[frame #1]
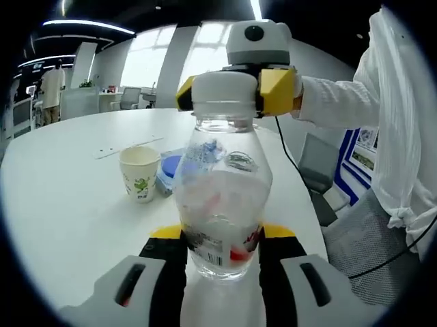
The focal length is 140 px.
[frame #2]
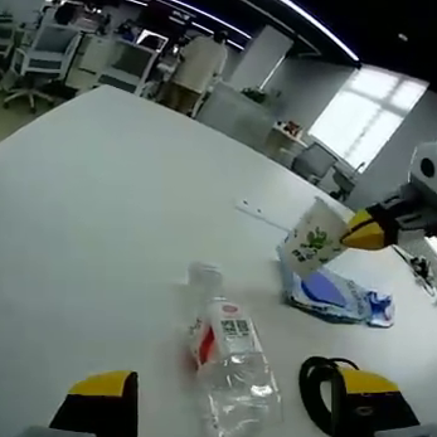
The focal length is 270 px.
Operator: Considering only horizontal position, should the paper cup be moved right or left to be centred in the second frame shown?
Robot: Left.
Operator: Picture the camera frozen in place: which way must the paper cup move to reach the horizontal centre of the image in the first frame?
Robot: Right.
